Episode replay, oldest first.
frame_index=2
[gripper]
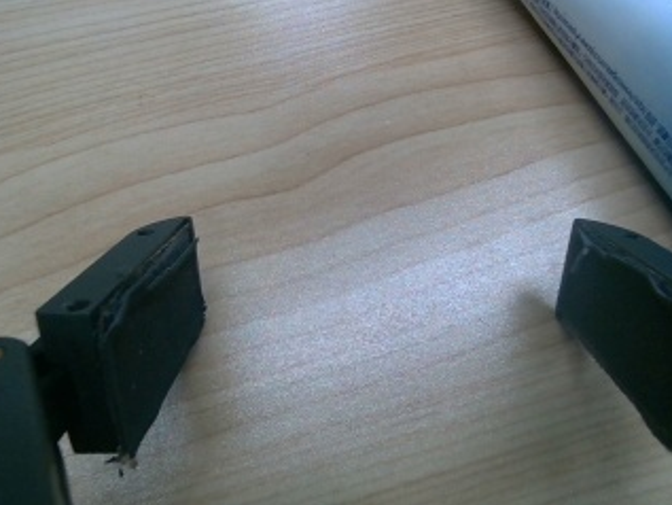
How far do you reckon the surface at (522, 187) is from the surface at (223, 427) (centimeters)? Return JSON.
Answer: {"answer_cm": 9.2}
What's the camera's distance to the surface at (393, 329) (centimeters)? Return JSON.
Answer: {"answer_cm": 10.3}
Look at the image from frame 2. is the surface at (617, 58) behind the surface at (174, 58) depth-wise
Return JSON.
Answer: {"answer": false}
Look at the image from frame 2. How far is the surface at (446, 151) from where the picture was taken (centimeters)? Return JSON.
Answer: {"answer_cm": 12.3}
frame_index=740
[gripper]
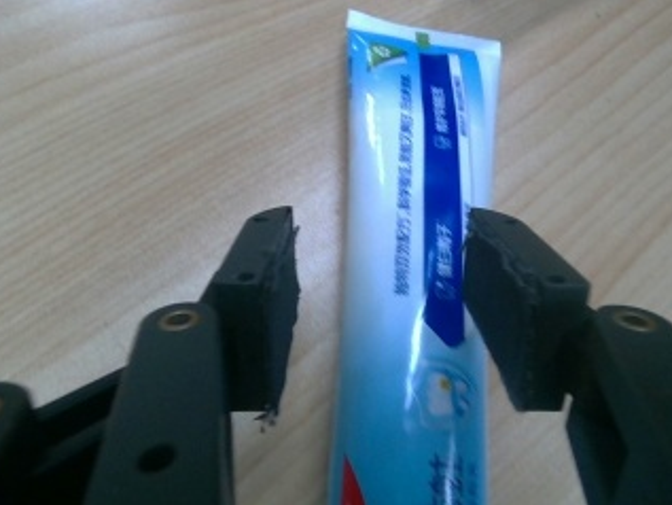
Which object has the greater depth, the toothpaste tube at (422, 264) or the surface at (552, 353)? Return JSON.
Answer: {"answer": "toothpaste tube at (422, 264)"}
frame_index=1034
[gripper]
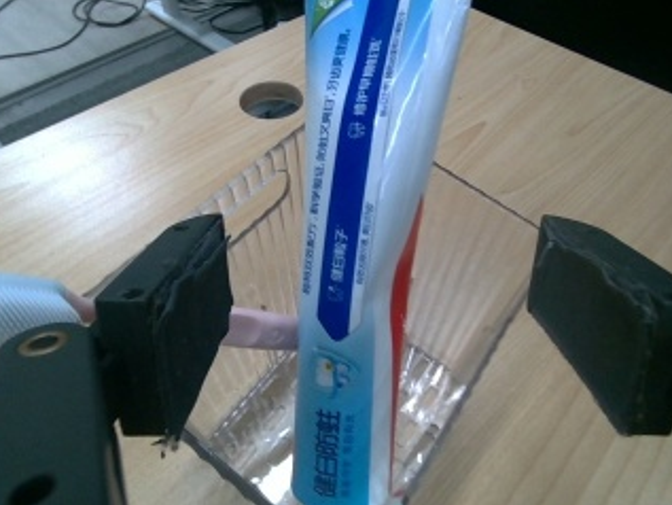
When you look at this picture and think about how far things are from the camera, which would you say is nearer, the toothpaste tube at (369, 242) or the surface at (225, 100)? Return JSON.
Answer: {"answer": "toothpaste tube at (369, 242)"}
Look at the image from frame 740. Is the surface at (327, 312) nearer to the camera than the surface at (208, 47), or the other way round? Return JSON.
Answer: {"answer": "surface at (327, 312)"}
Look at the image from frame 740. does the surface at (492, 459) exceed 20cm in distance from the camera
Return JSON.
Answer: {"answer": false}
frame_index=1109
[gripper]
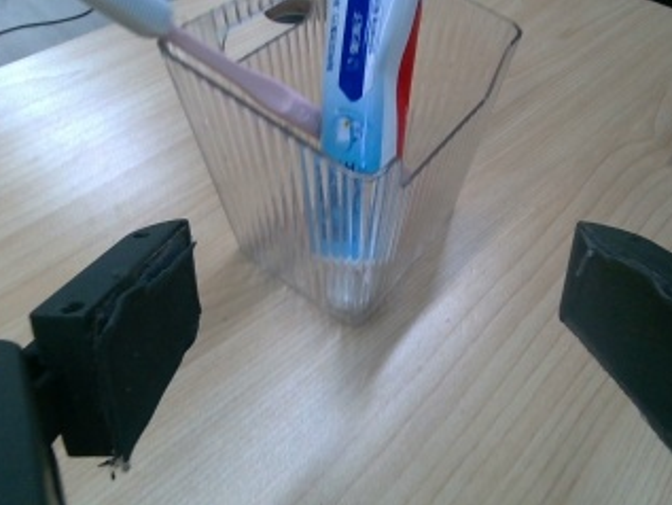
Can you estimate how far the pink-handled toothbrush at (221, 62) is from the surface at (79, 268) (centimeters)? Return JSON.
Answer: {"answer_cm": 13.9}
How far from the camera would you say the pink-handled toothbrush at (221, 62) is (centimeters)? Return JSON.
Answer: {"answer_cm": 17.0}
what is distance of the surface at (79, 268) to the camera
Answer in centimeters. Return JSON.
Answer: {"answer_cm": 24.1}
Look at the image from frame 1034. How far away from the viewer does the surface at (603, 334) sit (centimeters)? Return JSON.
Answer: {"answer_cm": 8.0}
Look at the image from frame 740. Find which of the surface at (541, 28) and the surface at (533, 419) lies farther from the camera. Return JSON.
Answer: {"answer": "surface at (541, 28)"}
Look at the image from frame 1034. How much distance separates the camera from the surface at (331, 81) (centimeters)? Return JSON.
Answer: {"answer_cm": 13.6}
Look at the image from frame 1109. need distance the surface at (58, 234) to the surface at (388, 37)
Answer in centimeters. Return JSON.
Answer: {"answer_cm": 20.2}
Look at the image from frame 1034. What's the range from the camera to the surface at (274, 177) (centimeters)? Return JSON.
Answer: {"answer_cm": 15.4}
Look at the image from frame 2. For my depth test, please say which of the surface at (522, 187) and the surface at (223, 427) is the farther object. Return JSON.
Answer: {"answer": "surface at (522, 187)"}
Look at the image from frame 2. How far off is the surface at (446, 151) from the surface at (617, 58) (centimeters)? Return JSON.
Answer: {"answer_cm": 4.7}
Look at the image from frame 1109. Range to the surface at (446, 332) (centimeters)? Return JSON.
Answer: {"answer_cm": 21.8}
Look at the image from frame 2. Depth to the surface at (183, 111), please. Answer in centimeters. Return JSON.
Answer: {"answer_cm": 12.9}
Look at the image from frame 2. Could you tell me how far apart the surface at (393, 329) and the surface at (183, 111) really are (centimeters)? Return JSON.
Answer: {"answer_cm": 8.3}
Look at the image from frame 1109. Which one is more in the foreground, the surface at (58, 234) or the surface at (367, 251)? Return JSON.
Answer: {"answer": "surface at (367, 251)"}
